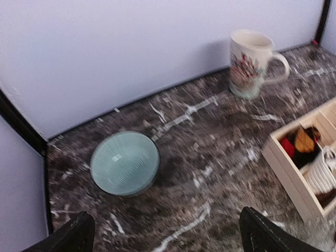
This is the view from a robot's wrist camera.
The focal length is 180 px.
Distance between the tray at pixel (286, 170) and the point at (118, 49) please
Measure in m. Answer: 0.393
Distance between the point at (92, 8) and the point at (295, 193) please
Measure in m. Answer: 0.481
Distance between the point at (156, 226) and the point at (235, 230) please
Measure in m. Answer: 0.121
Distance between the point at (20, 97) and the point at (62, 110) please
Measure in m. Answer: 0.114
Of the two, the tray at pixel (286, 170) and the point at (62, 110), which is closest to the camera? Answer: tray at pixel (286, 170)
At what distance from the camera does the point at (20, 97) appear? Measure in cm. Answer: 31.8
